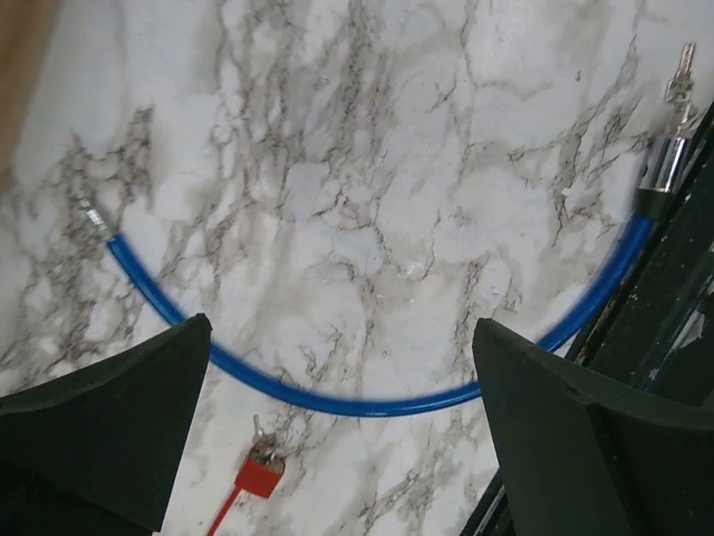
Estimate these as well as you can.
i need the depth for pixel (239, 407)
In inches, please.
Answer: 14.4
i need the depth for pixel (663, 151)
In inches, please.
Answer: 13.0
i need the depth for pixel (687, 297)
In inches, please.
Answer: 14.7
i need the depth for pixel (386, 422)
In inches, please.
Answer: 15.1
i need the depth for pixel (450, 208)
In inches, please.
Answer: 13.1
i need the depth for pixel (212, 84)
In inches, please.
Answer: 11.6
